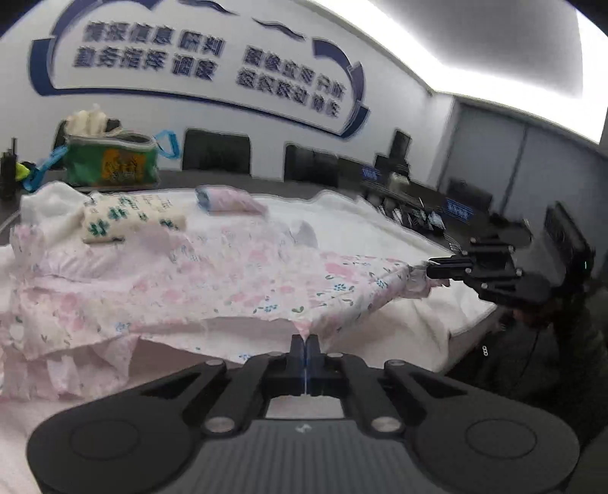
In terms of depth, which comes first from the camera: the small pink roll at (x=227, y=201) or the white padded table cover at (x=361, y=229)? The small pink roll.
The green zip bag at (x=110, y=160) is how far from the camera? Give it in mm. 585 millimetres.
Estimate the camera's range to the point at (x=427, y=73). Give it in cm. 328.9 centimetres.
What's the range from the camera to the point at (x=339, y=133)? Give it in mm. 3300 millimetres.
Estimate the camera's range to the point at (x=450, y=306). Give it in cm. 49.2 centimetres.
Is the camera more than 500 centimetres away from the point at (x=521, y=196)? Nope.
